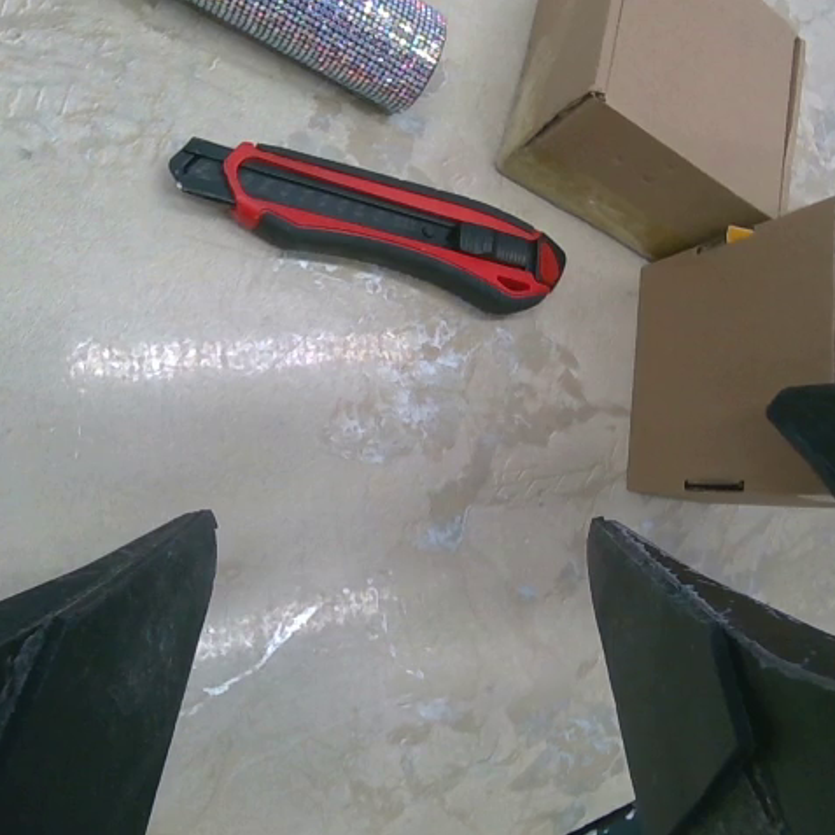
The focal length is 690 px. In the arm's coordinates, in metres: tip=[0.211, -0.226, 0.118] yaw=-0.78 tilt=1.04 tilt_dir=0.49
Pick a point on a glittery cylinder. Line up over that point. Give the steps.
Glittery cylinder: at (378, 46)
Spot straight below the gripper: (273, 526)
Gap right in the picture ≈ 0.021 m
Gap up in the picture ≈ 0.167 m
Picture right, in the arm's axes = (cos(yaw), sin(yaw)) = (cos(-0.78), sin(-0.78)) = (0.711, -0.703)
Picture up, in the arm's axes = (-sin(yaw), cos(yaw)) = (0.703, 0.711)
Move = gap right · picture right + gap up · picture up = 0.021 · (0.711, -0.703) + 0.167 · (0.703, 0.711) = (0.132, 0.104) m
New position = tip + move = (0.211, -0.226) + (0.132, 0.104) = (0.343, -0.122) m
Distance to move = √(0.132² + 0.104²) = 0.168 m
Lined up before moving (within 0.02 m)? 0.168 ≥ 0.02, so no
